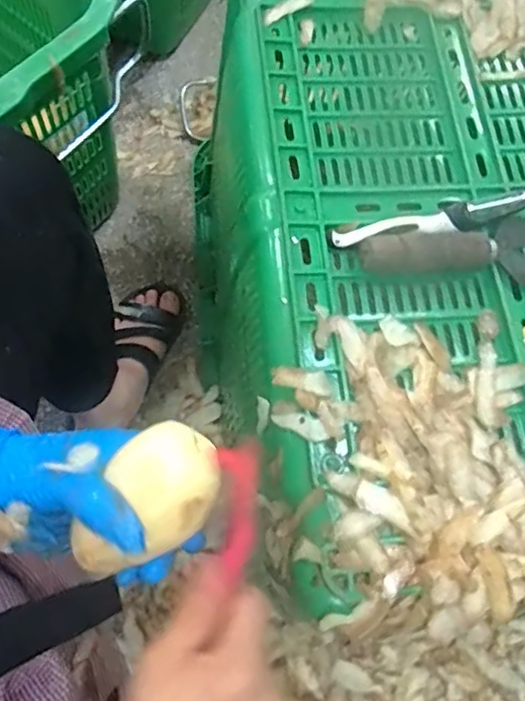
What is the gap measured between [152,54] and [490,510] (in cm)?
79.6

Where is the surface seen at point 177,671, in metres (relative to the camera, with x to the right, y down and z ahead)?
(-0.041, 0.152, 0.297)

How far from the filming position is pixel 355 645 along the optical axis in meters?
0.651

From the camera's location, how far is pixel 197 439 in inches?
12.53

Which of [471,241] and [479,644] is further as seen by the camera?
[479,644]

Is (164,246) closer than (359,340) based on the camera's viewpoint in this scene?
No

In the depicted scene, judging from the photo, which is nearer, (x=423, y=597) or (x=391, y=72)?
(x=423, y=597)

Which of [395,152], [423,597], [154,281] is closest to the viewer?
[423,597]

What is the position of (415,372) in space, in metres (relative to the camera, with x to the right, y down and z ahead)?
(0.110, 0.014, 0.430)

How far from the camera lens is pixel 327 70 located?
508 mm

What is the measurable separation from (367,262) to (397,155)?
0.388 ft

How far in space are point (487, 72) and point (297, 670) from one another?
620mm

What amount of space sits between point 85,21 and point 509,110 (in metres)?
0.379

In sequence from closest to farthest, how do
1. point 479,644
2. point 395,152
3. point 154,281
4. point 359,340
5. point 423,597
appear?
1. point 423,597
2. point 359,340
3. point 395,152
4. point 479,644
5. point 154,281

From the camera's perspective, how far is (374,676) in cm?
65.0

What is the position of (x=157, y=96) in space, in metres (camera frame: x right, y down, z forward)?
(-0.163, -0.395, 0.876)

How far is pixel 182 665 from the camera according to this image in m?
0.298

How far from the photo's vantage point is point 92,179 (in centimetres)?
68.9

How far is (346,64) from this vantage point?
0.511m

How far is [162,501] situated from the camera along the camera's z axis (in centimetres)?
30.5

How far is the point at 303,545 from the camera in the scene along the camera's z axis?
0.392m

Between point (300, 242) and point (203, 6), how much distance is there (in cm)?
66.0

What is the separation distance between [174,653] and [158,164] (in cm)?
70.1
